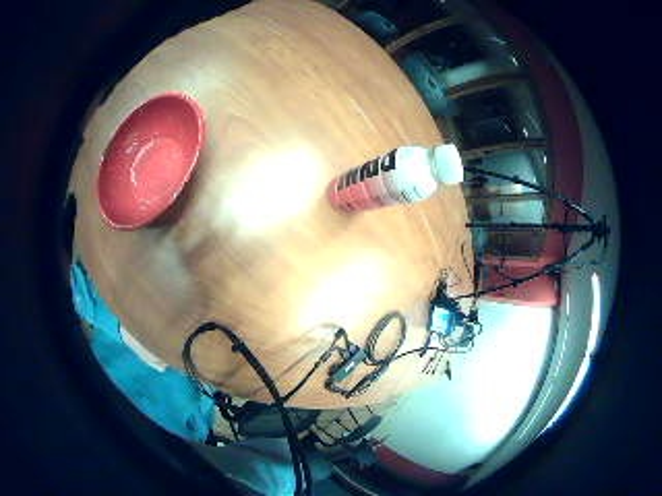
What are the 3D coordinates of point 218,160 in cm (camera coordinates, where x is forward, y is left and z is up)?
(15.8, 15.4, 10.3)

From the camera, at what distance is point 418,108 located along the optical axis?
0.523 m

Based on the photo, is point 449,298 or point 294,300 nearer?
point 294,300

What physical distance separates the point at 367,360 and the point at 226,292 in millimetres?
369

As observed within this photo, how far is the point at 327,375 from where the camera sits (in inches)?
10.58

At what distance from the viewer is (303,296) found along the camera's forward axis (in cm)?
23.5

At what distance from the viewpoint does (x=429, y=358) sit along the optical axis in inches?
24.89

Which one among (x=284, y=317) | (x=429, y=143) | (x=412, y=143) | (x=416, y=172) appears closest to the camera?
(x=416, y=172)

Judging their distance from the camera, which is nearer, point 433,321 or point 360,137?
point 360,137

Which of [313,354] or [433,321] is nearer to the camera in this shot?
[313,354]

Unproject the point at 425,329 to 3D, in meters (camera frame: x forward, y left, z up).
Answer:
(0.525, -0.365, -0.372)

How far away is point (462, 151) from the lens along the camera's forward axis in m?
2.574

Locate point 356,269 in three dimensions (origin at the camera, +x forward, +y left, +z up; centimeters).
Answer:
(30.0, -4.1, -6.0)

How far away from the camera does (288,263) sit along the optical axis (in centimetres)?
22.1

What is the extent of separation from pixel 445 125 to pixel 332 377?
4.457 m

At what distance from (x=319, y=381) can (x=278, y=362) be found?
0.126 m

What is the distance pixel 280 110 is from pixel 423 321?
741 mm

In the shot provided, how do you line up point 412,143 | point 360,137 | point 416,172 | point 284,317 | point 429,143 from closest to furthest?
point 416,172 < point 284,317 < point 360,137 < point 412,143 < point 429,143

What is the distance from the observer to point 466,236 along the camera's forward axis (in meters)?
0.875

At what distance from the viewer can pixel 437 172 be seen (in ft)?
0.425

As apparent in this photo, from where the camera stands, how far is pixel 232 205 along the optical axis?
17.5 cm

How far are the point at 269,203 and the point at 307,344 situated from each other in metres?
0.240

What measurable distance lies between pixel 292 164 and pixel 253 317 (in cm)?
23.3
